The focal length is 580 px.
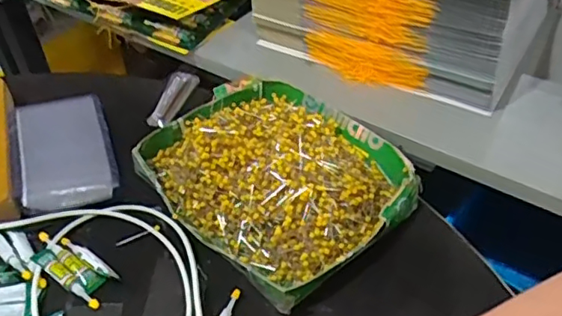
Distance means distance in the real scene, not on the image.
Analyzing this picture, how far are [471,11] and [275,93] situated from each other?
0.790 ft

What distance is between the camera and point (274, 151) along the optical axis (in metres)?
0.595

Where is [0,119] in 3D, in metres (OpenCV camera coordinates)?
(-0.332, -0.046, 0.683)

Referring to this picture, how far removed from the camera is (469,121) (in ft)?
2.290

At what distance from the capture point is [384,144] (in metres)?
0.620

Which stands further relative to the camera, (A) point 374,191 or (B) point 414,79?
(B) point 414,79

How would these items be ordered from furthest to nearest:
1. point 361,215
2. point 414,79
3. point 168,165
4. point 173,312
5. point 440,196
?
point 440,196 > point 414,79 > point 168,165 > point 361,215 > point 173,312

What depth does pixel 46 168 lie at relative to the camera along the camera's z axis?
624mm

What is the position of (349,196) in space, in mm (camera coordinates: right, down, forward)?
(68, 38, 573)

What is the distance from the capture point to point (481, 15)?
25.10 inches

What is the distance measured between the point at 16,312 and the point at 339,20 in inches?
19.39

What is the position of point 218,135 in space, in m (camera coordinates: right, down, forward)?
(-0.068, -0.025, 0.625)

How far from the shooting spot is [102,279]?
54.8cm

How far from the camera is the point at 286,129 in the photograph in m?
0.632

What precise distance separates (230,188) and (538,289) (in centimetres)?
31.1

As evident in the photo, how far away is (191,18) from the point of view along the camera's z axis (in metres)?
0.871

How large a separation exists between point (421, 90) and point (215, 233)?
333mm

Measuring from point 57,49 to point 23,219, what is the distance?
3.241ft

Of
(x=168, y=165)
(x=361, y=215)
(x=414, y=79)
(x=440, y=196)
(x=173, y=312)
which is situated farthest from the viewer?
(x=440, y=196)

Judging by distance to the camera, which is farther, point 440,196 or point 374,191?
point 440,196

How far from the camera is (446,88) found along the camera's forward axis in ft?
2.337

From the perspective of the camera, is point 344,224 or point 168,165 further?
point 168,165

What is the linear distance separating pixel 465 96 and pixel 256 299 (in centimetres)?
37.1
